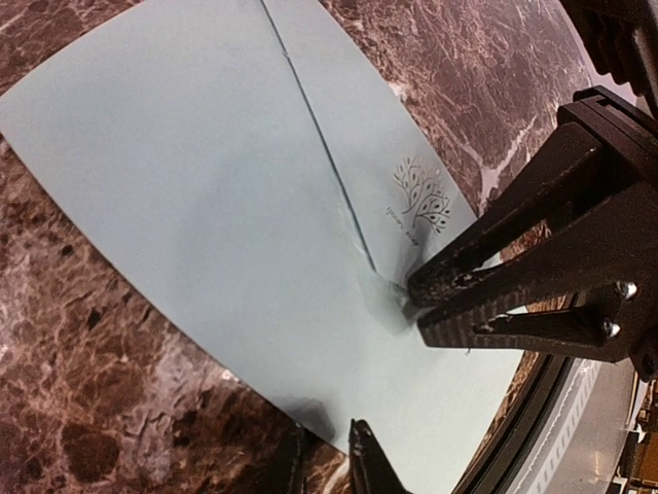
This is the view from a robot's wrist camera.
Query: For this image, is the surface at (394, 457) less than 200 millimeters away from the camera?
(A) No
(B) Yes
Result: B
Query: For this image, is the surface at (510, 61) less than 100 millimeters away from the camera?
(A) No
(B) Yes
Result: A
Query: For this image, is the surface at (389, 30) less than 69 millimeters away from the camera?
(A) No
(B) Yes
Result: A
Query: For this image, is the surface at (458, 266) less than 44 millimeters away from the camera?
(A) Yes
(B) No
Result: B
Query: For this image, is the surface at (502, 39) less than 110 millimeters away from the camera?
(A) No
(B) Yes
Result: A
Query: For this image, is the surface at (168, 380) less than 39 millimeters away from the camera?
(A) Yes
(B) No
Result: B
